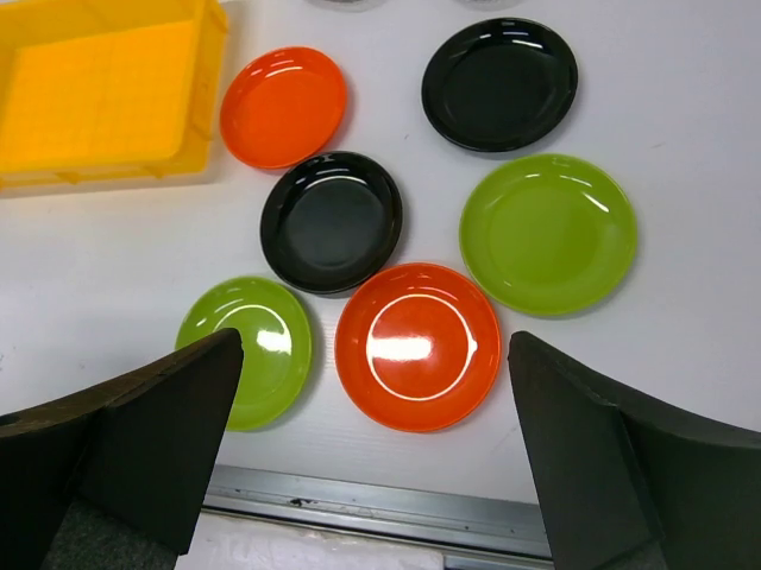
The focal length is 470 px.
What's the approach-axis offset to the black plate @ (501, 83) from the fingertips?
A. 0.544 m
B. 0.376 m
B. 0.376 m
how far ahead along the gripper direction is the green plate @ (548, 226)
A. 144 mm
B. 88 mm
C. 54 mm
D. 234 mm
D. 234 mm
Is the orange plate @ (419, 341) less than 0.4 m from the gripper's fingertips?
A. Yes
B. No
A. Yes
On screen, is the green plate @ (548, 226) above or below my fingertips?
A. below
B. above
B. above
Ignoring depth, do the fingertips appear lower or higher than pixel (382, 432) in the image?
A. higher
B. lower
A. higher
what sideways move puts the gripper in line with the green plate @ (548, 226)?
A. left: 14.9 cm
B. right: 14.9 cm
B. right: 14.9 cm
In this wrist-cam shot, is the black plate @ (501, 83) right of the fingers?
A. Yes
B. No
A. Yes
